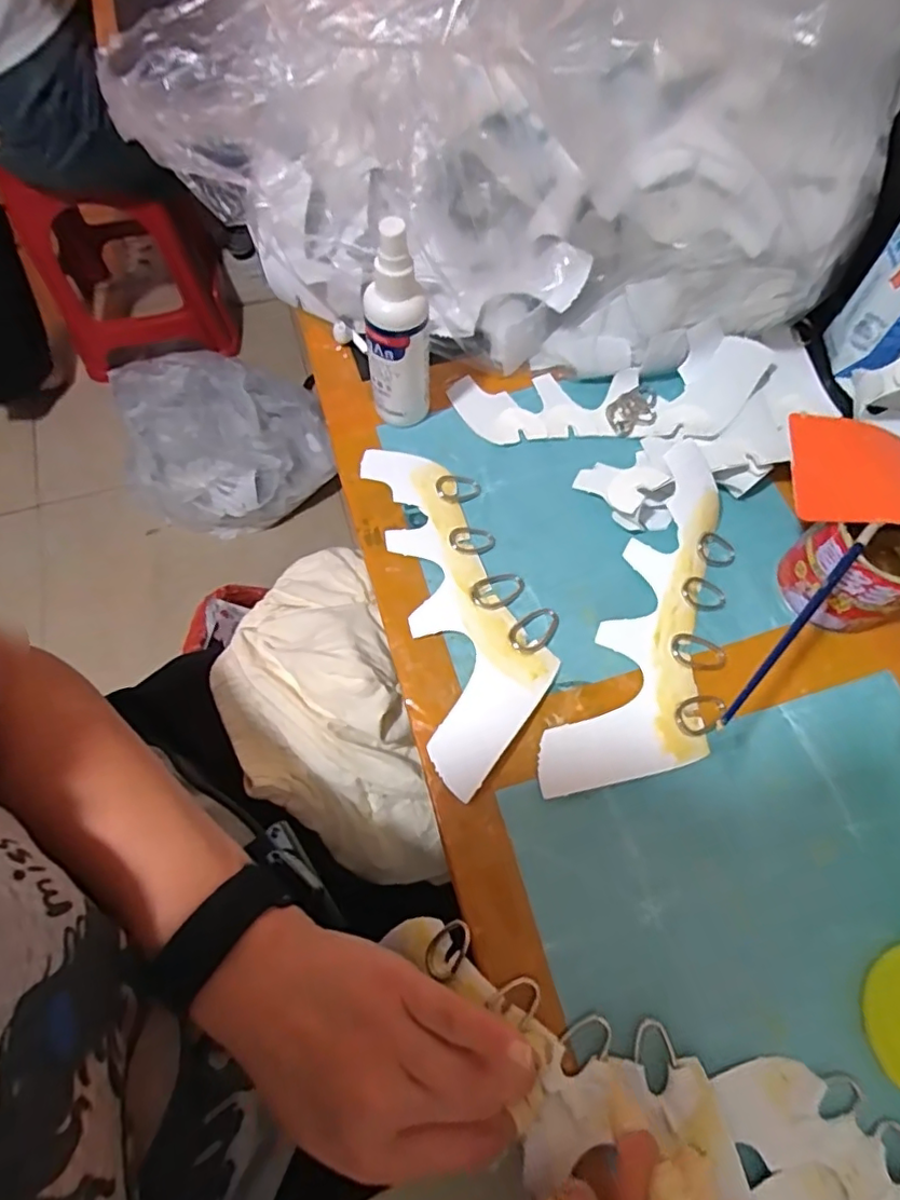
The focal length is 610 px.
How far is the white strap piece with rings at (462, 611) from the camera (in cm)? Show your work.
Endpoints: (380, 449), (467, 803)
True size ≈ 22.1 cm
Size in the image = √((467 - 380)² + (803 - 449)²) = 365 px
Distance = focal length × true size / size in the image = 610 × 22.1 / 365 = 36.9 cm
